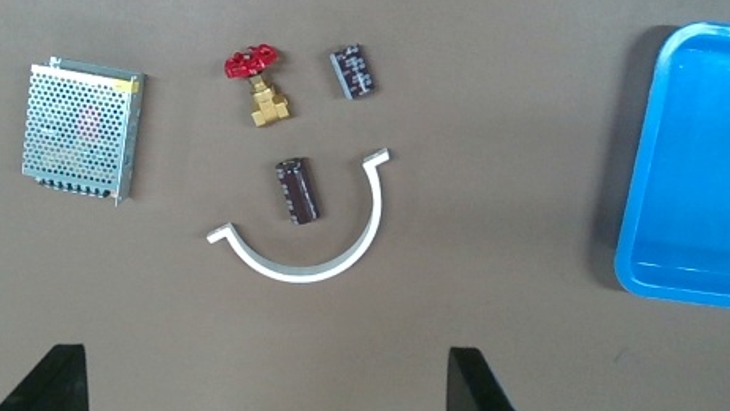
From this vantage point, how far off is the dark striped capacitor at pixel (294, 177) in mm?
599 millimetres
